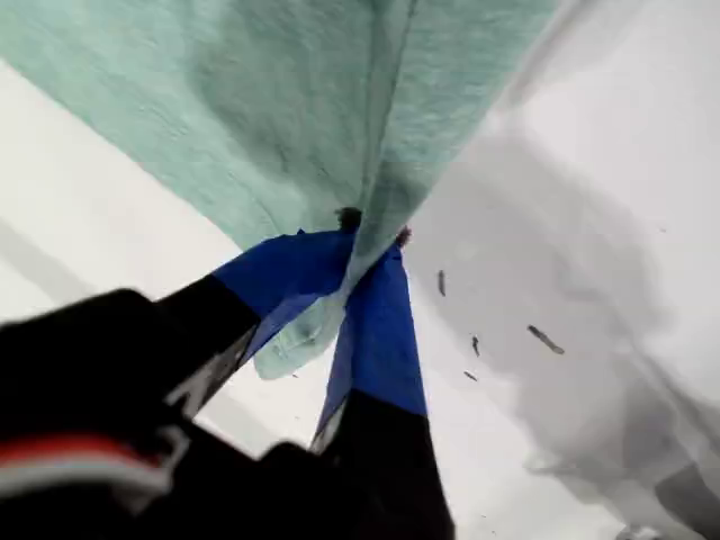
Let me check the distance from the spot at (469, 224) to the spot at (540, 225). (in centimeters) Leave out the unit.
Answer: 2.2
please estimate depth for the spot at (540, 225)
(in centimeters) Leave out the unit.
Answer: 17.2
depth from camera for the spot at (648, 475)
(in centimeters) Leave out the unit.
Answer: 22.6
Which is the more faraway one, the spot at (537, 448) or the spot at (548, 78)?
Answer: spot at (537, 448)
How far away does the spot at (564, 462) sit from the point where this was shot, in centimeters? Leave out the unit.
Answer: 23.9
